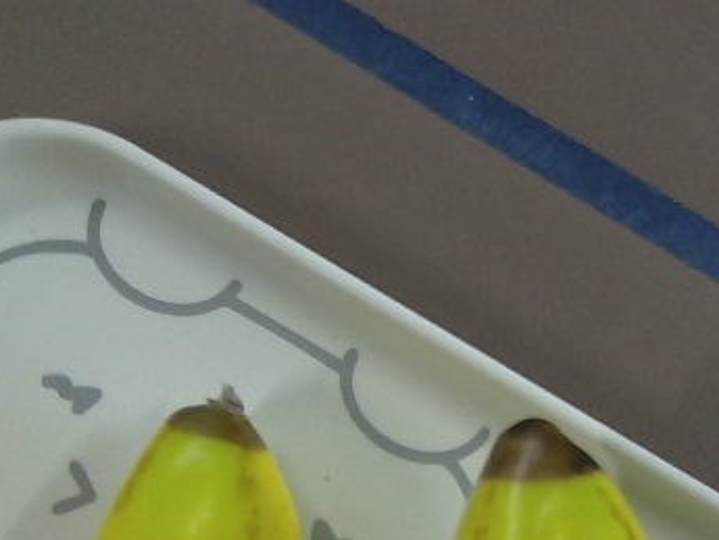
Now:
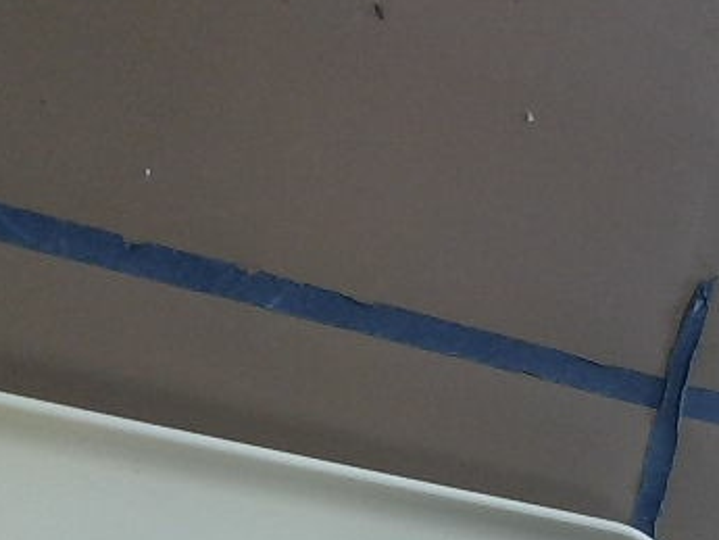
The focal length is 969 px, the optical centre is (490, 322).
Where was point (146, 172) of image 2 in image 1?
out of view
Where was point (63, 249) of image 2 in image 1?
out of view
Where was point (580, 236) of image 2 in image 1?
out of view
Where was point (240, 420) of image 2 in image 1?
out of view
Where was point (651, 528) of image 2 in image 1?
out of view
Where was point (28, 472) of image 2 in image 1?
out of view
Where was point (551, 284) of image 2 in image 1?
out of view
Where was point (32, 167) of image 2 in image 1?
out of view
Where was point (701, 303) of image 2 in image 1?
out of view
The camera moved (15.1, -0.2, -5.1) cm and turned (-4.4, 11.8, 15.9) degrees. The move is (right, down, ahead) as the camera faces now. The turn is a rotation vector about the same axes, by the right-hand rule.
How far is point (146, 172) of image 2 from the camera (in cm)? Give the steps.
Same point in image 1: out of view, so can't triangulate
Depth by eye ≈ 26.5 cm
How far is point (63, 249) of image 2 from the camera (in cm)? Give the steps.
Same point in image 1: out of view, so can't triangulate
Depth by eye ≈ 25.9 cm
